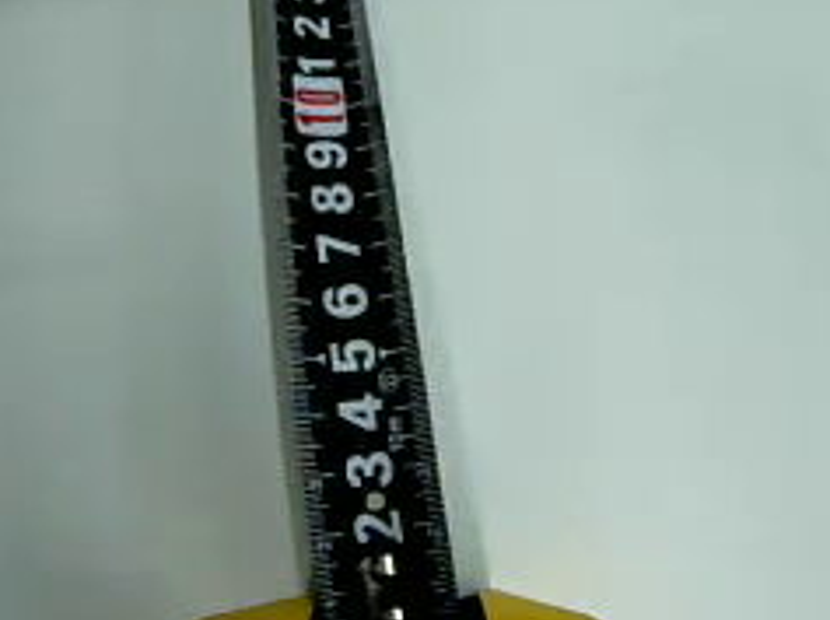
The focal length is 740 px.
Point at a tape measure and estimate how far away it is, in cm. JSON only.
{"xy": [383, 590], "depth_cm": 10.7}
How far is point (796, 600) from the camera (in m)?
0.12
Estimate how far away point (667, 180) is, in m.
0.15
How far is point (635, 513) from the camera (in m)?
0.13
